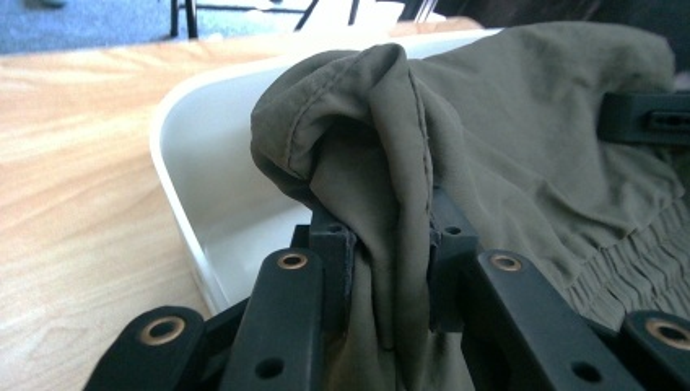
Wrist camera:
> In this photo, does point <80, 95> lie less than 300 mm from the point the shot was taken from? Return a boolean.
true
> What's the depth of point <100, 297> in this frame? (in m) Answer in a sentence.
From where the picture was taken, point <100, 297> is about 0.170 m away.
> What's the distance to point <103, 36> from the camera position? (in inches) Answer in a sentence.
The range from the camera to point <103, 36> is 41.9 in.
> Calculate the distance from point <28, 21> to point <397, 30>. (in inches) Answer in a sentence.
Measured in 3D, the distance from point <28, 21> to point <397, 30> is 47.0 in.
